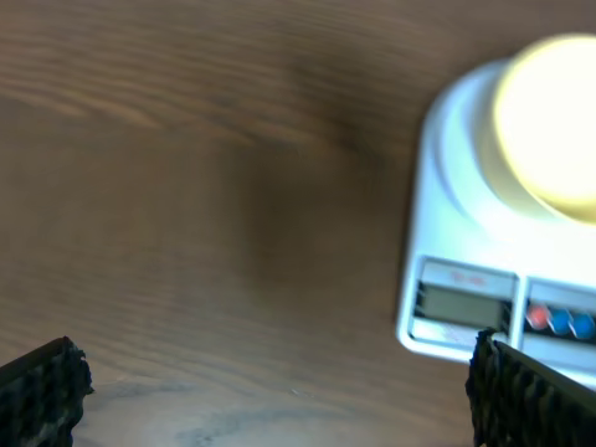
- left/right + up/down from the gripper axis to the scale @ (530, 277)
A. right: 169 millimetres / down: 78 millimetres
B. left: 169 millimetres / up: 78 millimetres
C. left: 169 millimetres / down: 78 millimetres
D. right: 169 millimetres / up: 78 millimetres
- A. right: 169 millimetres / down: 78 millimetres
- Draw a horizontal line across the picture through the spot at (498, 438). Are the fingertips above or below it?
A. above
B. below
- A. above
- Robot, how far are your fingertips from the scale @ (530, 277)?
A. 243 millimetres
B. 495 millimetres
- A. 243 millimetres
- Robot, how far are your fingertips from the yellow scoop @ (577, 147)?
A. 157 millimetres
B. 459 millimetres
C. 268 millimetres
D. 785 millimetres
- C. 268 millimetres
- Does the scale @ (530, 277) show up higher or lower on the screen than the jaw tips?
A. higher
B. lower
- A. higher
